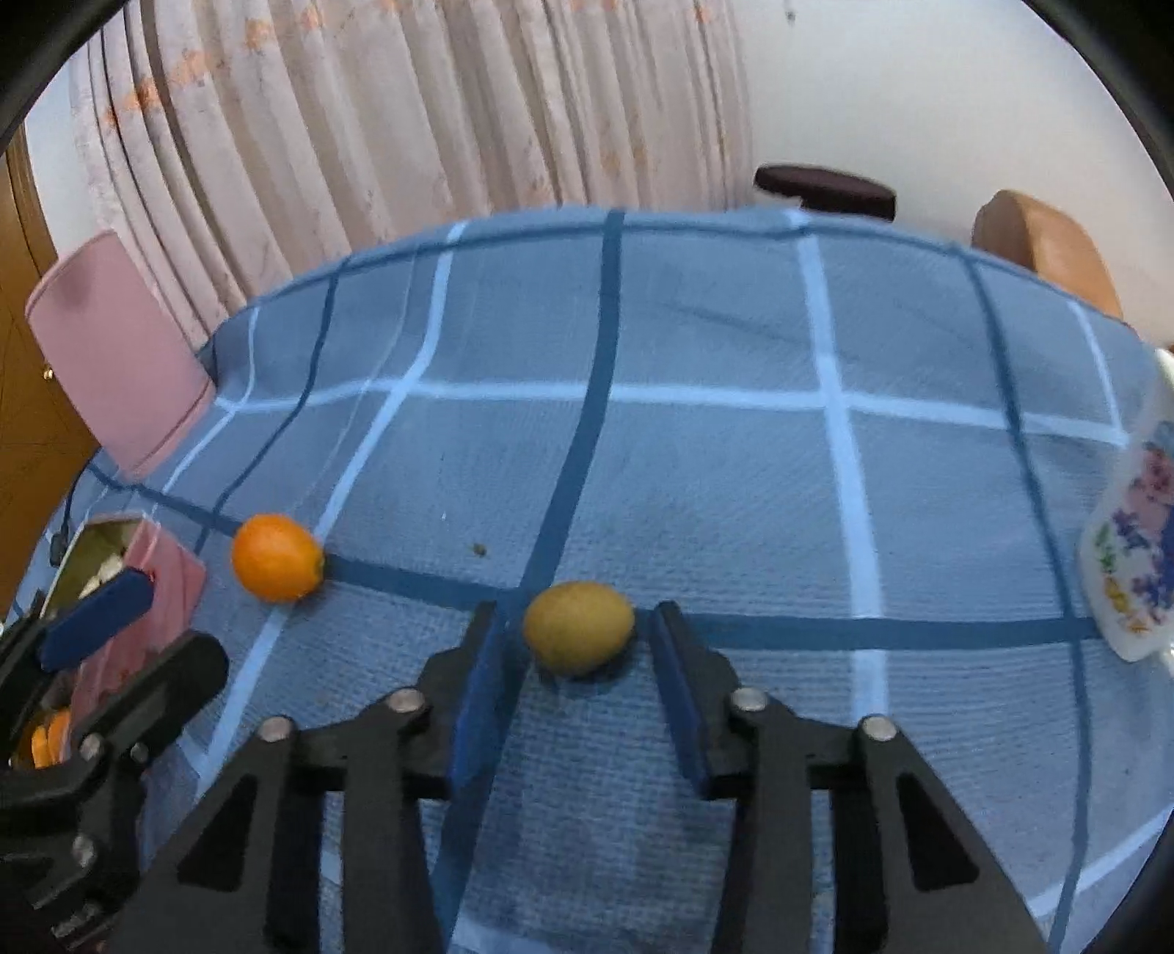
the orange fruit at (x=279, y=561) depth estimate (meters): 0.14
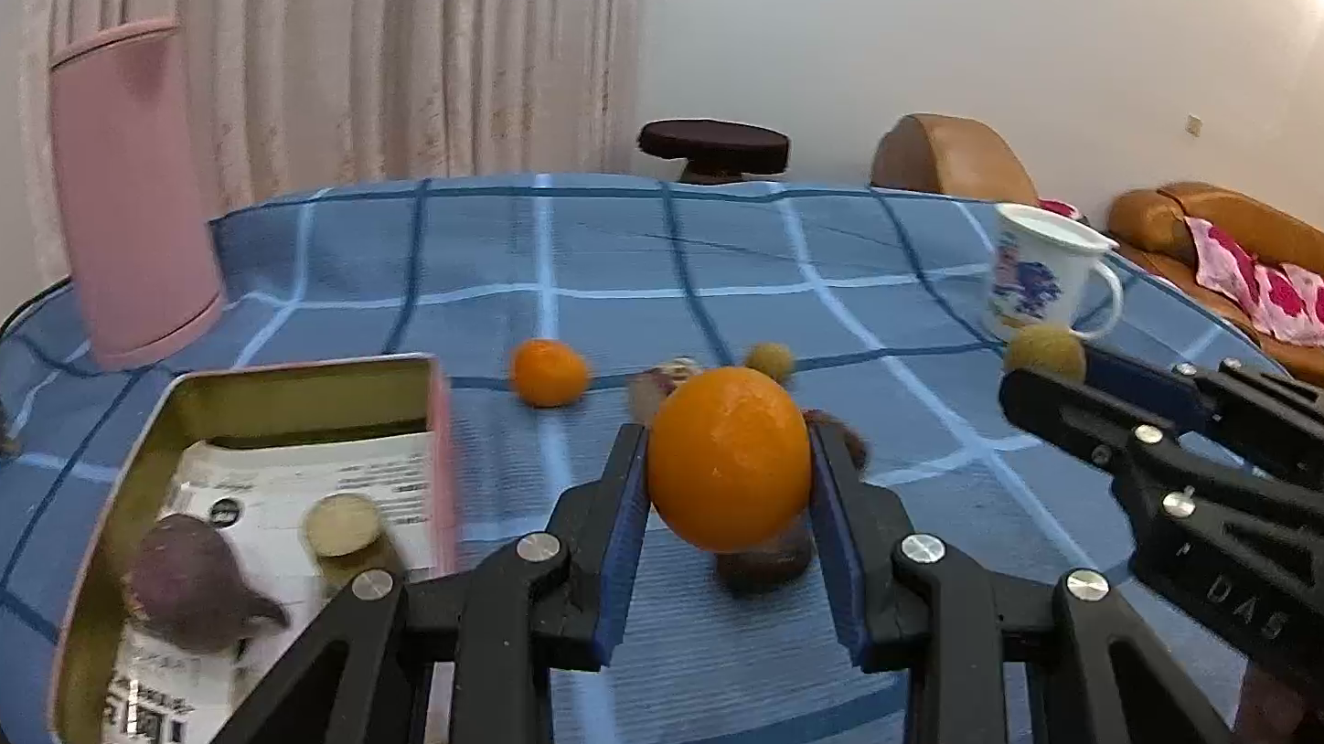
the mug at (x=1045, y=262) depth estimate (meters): 0.36
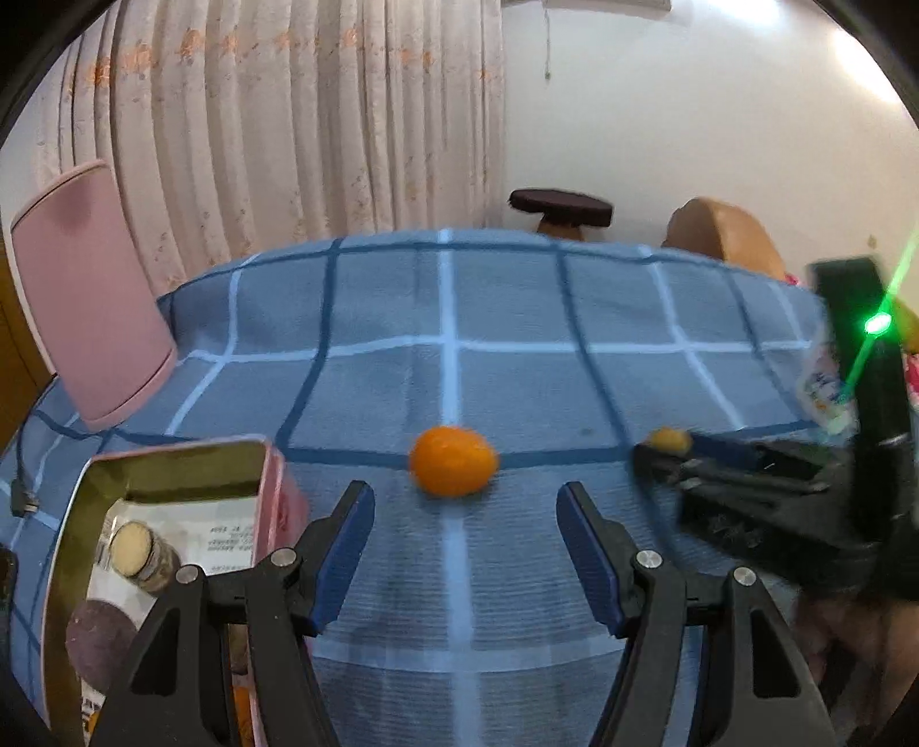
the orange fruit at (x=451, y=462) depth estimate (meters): 0.16
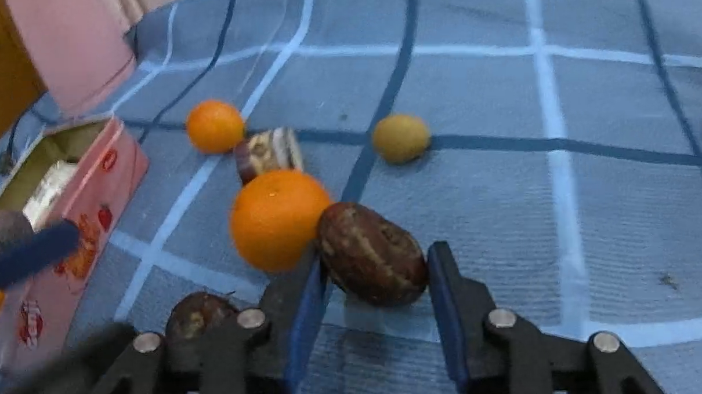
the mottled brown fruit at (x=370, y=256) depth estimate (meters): 0.10
